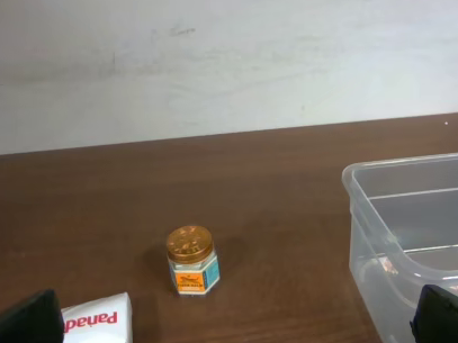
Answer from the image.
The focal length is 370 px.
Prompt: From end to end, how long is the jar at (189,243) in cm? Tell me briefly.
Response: Somewhere around 5.9 cm.

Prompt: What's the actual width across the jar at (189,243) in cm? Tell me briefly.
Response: 3.9 cm wide.

